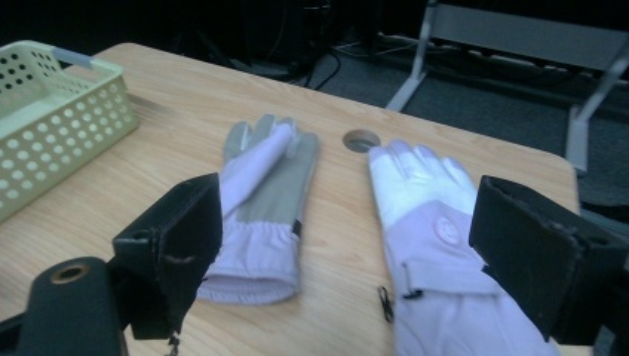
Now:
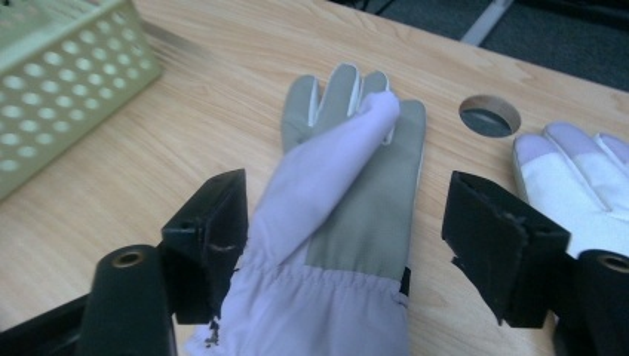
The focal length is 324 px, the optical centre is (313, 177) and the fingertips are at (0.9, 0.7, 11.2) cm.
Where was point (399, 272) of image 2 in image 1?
[292, 220]
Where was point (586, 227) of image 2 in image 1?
[394, 189]
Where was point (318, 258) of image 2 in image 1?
[243, 218]
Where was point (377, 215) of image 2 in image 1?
[280, 194]
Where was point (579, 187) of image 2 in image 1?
[395, 169]
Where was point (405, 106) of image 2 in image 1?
[304, 136]
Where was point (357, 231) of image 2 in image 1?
[267, 203]
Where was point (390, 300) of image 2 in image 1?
[285, 234]
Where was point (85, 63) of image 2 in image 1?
[77, 122]
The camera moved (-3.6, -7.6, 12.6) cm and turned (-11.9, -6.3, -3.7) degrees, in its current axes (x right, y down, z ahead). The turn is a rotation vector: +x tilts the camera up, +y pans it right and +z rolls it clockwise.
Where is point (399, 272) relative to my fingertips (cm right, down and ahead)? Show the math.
Match in image 1: (292, 220)
Lens distortion: small
Corrected for the turn = (292, 220) rotated by (11.9, 6.3, 3.7) degrees = (327, 152)
Shift in y = 152 - 272 = -120 px
Pixels from centre = 152 - 177 = -25 px
Depth = (focal length · move down - pixels from centre · move ahead) / shift = (324 · (-7.6) - (-25) · 12.6) / (-120) = (-2462.4 - (-315)) / (-120) = -2147.4 / (-120) = 17.9 cm
Right of the camera = (x - centre x) · depth / focal length = (399 - 313) · 17.9 / 324 = 4.8 cm
Down from the camera = (y - centre y) · depth / focal length = (272 - 177) · 17.9 / 324 = 5.2 cm
From the fingertips = (right, down, depth) - fingertips = (4.8, 5.2, 17.9) - (0.9, 0.7, 11.2) = (3.9, 4.5, 6.7) cm
Between the fingers? no
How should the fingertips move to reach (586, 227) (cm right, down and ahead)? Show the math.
Match in image 1: (394, 189)
Lens distortion: small
Corrected for the turn = (394, 189) rotated by (11.9, 6.3, 3.7) degrees = (436, 127)
Shift in x = 436 - 586 = -150 px
Pixels from centre = 436 - 313 = 123 px
Depth = (focal length · move right - pixels from centre · move ahead) / shift = (324 · (-3.6) - 123 · 12.6) / (-150) = (-1166.4 - 1549.8) / (-150) = -2716.2 / (-150) = 18.1 cm
Right of the camera = (x - centre x) · depth / focal length = (586 - 313) · 18.1 / 324 = 15.3 cm
Down from the camera = (y - centre y) · depth / focal length = (227 - 177) · 18.1 / 324 = 2.8 cm
From the fingertips = (right, down, depth) - fingertips = (15.3, 2.8, 18.1) - (0.9, 0.7, 11.2) = (14.4, 2.1, 6.9) cm
Between the fingers? no
